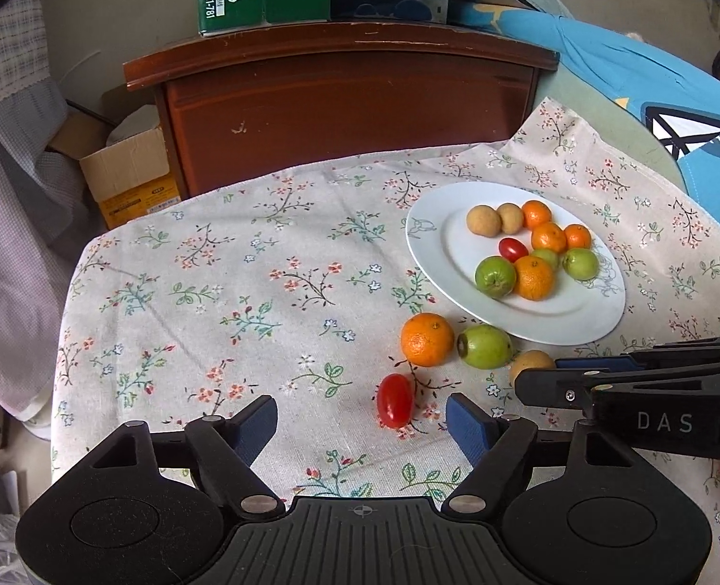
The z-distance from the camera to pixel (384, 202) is 336 mm.
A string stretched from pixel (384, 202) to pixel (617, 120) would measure 304 mm.
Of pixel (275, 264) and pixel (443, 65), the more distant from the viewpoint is pixel (443, 65).
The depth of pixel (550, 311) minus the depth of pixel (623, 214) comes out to -101 mm.
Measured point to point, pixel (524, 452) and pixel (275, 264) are 238 mm apart.
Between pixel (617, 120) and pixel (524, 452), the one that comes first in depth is pixel (524, 452).
